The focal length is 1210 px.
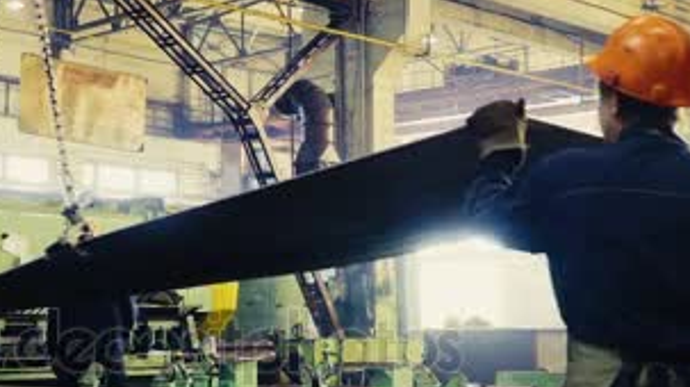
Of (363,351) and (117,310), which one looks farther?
(363,351)

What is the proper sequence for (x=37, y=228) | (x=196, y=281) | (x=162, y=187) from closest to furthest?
(x=196, y=281) < (x=37, y=228) < (x=162, y=187)

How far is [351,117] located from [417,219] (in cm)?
886

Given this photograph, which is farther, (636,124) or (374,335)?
(374,335)

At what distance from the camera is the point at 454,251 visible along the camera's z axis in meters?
22.6

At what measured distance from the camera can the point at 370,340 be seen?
1054 cm

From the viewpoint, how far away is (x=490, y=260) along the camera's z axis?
23035 mm

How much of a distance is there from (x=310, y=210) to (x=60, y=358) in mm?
3786

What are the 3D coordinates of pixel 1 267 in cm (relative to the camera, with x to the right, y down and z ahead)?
(-253, 55, 872)

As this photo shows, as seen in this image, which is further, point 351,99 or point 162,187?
point 162,187

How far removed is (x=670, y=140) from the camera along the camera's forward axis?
89.2 inches

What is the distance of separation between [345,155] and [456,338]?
309 centimetres

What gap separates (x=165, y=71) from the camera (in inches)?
918

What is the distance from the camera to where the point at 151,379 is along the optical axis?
884cm

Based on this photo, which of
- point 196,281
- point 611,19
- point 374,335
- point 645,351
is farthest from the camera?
point 611,19

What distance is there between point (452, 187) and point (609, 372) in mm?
723

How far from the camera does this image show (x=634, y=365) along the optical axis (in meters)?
2.12

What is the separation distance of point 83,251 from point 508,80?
17.4 metres

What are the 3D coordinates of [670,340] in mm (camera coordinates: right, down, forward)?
(552, 251, 2113)

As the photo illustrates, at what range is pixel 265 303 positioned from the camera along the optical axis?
11.8 m

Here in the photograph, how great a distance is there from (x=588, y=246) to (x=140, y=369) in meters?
6.82

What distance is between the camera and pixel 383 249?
3.28 m

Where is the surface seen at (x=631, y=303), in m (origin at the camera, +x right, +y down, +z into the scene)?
(0.49, 0.19, 2.14)
